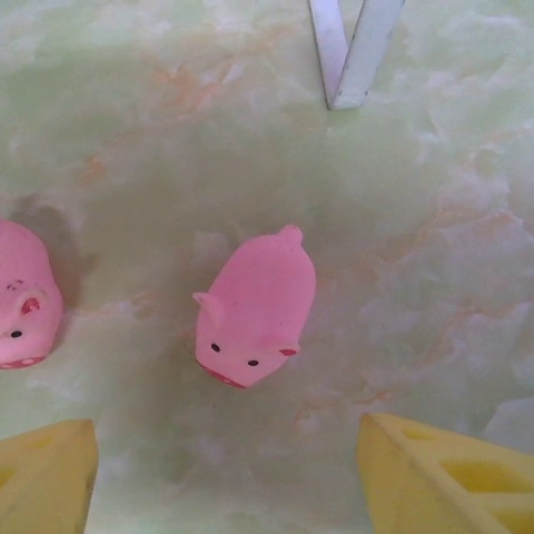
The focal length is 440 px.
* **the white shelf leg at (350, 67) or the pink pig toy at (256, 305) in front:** the pink pig toy
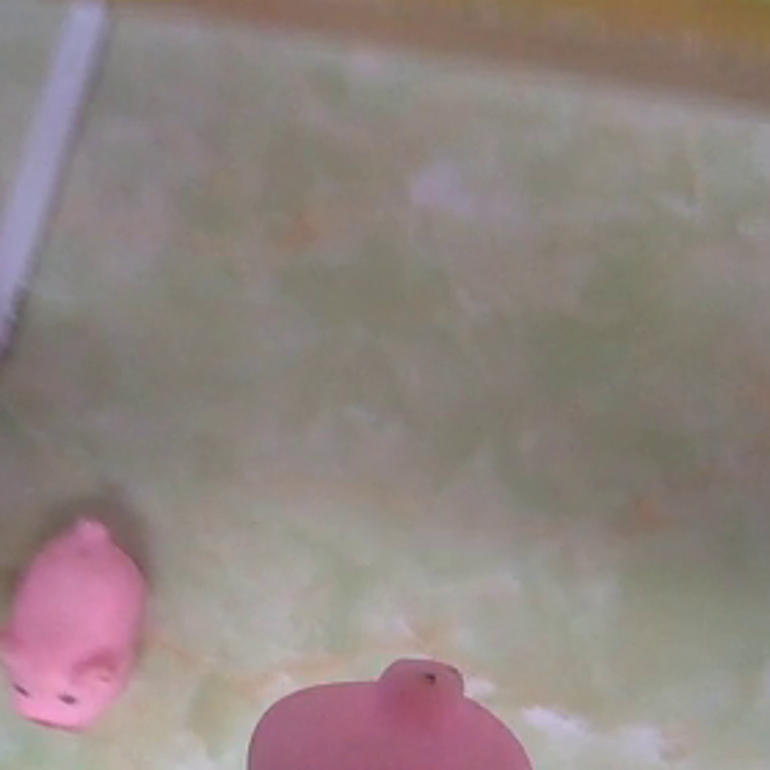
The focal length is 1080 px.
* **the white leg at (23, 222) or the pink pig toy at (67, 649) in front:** the pink pig toy
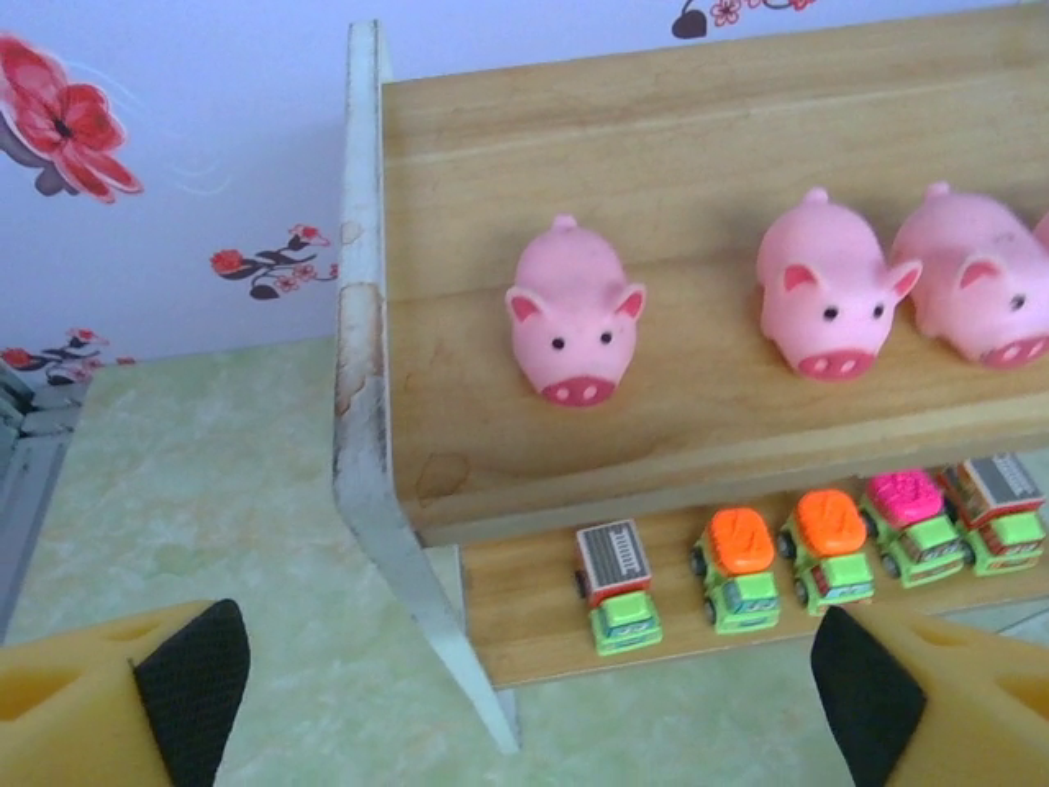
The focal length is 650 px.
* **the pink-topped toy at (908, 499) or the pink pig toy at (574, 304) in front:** the pink pig toy
